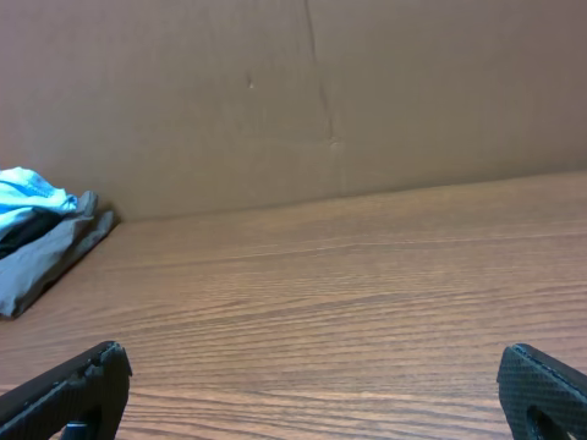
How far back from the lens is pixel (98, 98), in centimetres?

roughly 64.0 cm

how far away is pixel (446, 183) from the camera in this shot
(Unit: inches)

roughly 23.6 in

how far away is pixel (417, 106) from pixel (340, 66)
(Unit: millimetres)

roughly 122 mm

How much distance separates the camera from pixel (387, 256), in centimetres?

roughly 46.2 cm

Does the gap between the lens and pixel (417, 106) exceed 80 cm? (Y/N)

N

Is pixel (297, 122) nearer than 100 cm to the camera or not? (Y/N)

Y

